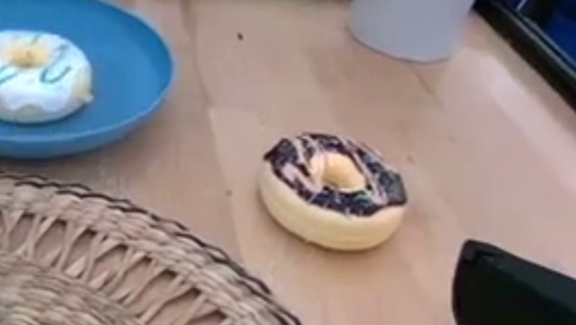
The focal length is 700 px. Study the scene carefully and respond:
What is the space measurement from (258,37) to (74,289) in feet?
1.037

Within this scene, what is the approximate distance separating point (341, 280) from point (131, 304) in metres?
0.113

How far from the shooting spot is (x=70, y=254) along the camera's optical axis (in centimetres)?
33.4

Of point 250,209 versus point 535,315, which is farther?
point 250,209

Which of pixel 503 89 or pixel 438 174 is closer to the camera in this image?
pixel 438 174

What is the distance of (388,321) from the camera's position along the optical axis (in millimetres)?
359

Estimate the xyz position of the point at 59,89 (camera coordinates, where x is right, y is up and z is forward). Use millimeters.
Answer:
(-134, 43, 394)

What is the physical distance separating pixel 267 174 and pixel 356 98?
0.159m

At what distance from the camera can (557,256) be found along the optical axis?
1.431ft

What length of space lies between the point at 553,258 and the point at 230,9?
324 mm

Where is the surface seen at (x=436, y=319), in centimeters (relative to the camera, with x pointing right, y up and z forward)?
(7.1, -7.8, 37.0)

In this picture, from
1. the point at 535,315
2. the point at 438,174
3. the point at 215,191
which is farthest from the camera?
the point at 438,174

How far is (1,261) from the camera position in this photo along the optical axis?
0.316 m

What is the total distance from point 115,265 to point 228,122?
158 millimetres

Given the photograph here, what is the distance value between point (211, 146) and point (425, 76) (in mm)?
218

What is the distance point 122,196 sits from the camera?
0.382 m

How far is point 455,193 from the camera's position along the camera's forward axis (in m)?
0.462

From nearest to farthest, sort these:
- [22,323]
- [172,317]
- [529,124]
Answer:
[22,323] < [172,317] < [529,124]

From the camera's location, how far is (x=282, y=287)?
358mm

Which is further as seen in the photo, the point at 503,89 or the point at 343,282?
the point at 503,89

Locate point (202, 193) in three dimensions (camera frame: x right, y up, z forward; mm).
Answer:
(-50, -18, 401)

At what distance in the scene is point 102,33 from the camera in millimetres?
487

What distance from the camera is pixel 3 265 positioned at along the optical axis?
31.4 cm
